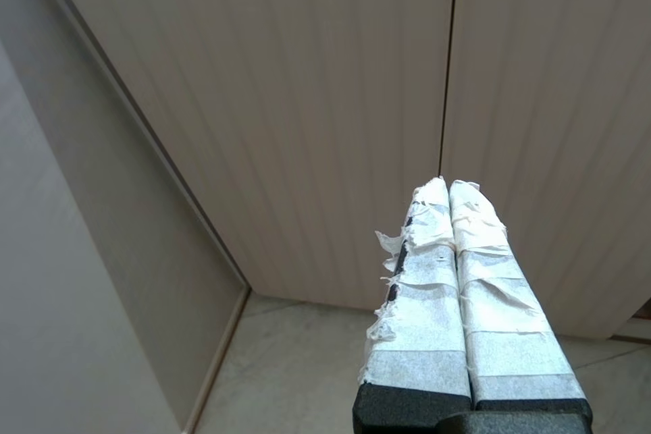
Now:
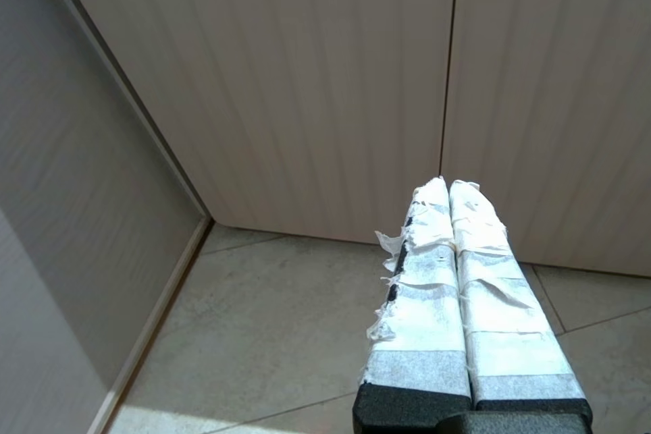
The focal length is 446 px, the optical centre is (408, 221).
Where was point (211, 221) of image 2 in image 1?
[249, 289]
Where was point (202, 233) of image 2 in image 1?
[244, 299]
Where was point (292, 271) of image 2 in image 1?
[315, 331]
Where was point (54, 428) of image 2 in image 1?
out of view
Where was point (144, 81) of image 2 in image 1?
[217, 213]
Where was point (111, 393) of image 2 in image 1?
[184, 433]
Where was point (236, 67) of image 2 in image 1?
[286, 210]
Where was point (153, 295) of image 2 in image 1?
[210, 355]
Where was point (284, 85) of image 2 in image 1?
[319, 221]
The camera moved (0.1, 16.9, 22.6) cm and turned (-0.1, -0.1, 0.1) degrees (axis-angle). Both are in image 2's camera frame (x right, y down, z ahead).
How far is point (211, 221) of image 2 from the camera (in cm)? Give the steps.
Match in image 1: (249, 289)
Lens distortion: small
Without the rotation = (249, 289) rotated by (0.1, 0.1, -0.1) degrees = (250, 288)
Disparity in y = 288 − 221 = 67 px
Pixels from centre = 288 − 221 = 67 px
Depth = (focal length × move down − pixels from centre × move ahead) / disparity = (446 × 16.9 − 67 × 22.6) / 67 = (7537.4 − 1514.2) / 67 = 6023.2 / 67 = 89.9 cm
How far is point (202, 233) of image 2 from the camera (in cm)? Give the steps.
Match in image 1: (244, 299)
Lens distortion: small
Without the rotation = (244, 299) rotated by (0.1, 0.1, -0.1) degrees = (245, 298)
Disparity in y = 298 − 233 = 65 px
Pixels from centre = 298 − 221 = 77 px
Depth = (focal length × move down − pixels from centre × move ahead) / disparity = (446 × 16.9 − 77 × 22.6) / 65 = (7537.4 − 1740.2) / 65 = 5797.2 / 65 = 89.2 cm
